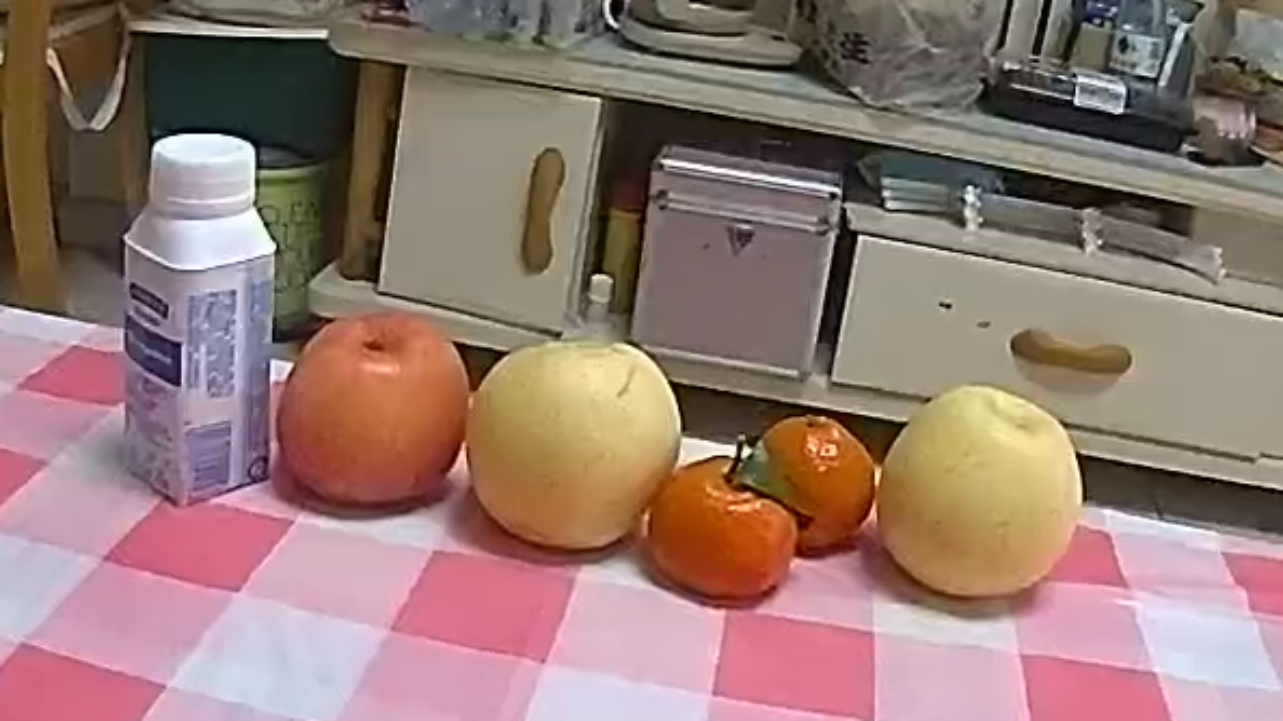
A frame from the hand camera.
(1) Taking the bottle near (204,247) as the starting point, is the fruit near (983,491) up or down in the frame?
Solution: down
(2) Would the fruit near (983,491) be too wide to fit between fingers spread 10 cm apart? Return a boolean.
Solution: false
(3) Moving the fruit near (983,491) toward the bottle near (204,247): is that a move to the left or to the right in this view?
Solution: left
